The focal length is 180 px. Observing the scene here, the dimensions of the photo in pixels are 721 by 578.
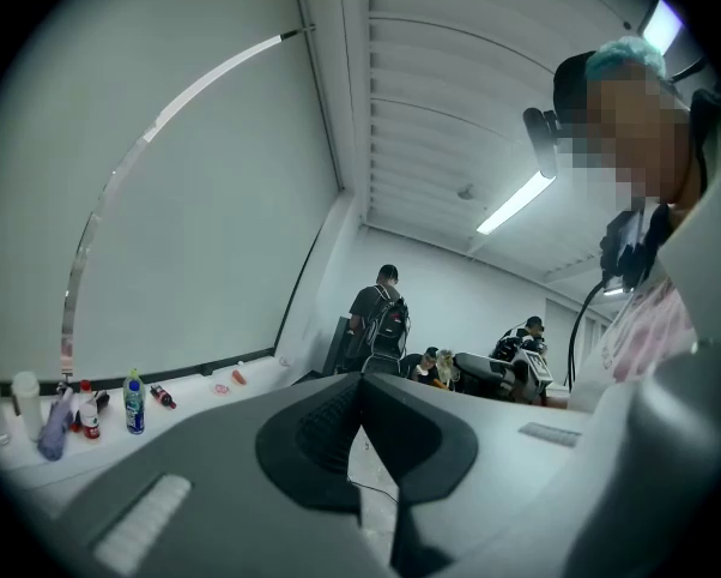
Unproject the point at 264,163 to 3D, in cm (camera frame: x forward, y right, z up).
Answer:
(87.4, -57.4, 74.8)

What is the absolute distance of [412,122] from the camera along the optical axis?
1.324m

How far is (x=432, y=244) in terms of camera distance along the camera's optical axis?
2996mm

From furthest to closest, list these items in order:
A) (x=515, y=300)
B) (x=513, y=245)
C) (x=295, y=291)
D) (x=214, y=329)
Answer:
(x=515, y=300), (x=513, y=245), (x=295, y=291), (x=214, y=329)

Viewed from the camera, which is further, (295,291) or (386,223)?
(386,223)

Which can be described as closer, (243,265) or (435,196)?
(243,265)

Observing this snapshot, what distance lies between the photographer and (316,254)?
201.4 centimetres

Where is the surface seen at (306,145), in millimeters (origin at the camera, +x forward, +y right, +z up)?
(1174, -429, 1132)

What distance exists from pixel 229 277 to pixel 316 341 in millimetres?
1782

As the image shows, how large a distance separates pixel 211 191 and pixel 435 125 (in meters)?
1.865

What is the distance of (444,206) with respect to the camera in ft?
7.616

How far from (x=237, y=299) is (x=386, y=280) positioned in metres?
1.212

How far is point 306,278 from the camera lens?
6.429 ft

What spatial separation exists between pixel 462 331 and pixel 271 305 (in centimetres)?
287.8

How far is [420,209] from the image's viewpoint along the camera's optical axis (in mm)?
2566

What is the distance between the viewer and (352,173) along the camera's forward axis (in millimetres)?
1886

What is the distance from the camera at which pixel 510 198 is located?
4.404ft

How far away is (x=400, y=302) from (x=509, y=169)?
1.820 metres

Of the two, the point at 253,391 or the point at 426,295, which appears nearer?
the point at 253,391

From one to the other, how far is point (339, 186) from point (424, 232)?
1.685 meters

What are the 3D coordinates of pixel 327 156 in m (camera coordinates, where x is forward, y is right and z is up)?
(1.565, -0.329, 1.334)

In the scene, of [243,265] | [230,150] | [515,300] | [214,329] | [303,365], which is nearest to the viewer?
[230,150]

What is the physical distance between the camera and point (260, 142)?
77.0 centimetres
